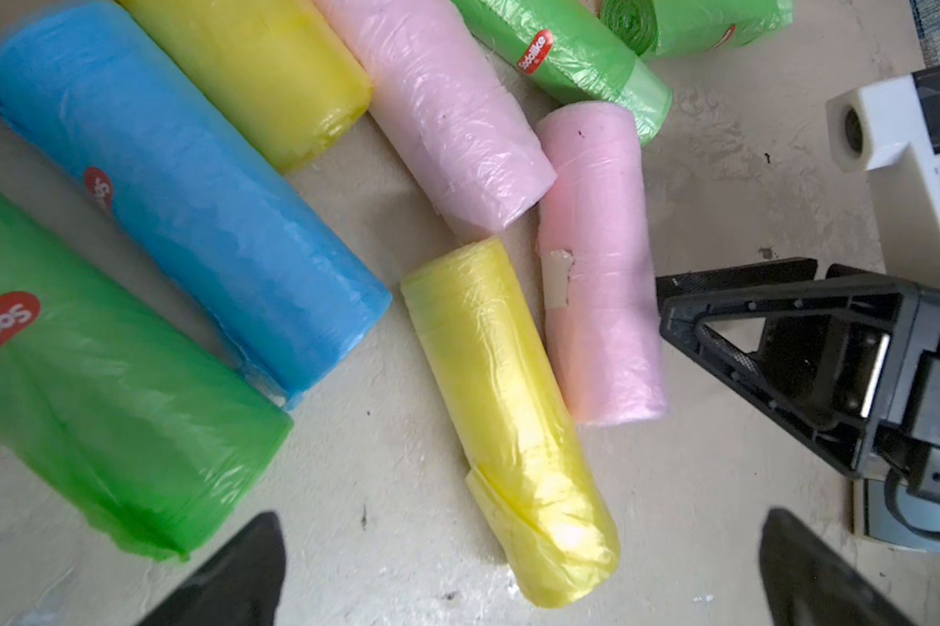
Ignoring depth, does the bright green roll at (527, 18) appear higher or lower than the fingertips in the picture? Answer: In the picture, the bright green roll at (527, 18) appears higher than the fingertips.
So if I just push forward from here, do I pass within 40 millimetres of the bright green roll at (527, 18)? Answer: Nope
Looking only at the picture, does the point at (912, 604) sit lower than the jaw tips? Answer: Yep.
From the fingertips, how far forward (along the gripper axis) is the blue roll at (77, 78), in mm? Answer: That'd be 78 millimetres.
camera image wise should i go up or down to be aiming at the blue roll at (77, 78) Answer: Needs to go up.
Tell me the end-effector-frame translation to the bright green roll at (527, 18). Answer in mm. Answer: It's 1 millimetre right, 70 millimetres up and 181 millimetres forward.
